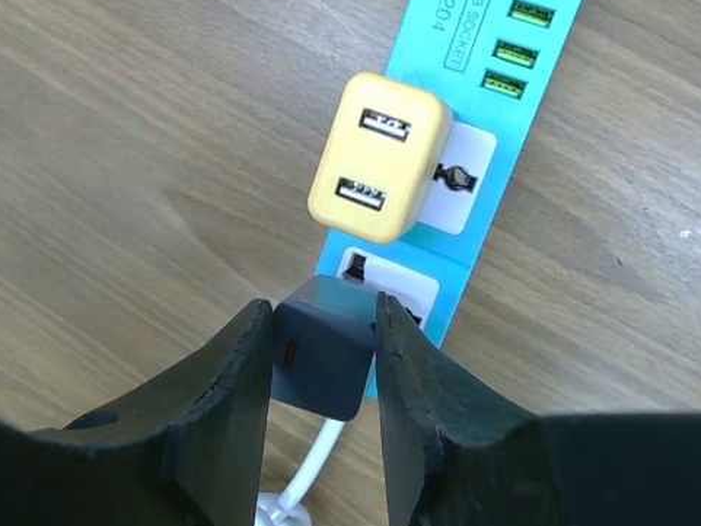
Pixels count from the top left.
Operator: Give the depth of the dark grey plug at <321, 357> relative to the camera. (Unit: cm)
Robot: 10.4
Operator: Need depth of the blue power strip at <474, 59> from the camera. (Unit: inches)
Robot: 6.8
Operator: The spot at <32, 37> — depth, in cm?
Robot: 24.2
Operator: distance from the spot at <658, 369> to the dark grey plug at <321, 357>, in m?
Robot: 0.154
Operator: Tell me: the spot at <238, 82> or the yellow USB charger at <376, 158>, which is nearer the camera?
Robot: yellow USB charger at <376, 158>
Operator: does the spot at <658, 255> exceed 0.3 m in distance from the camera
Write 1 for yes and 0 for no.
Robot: 0
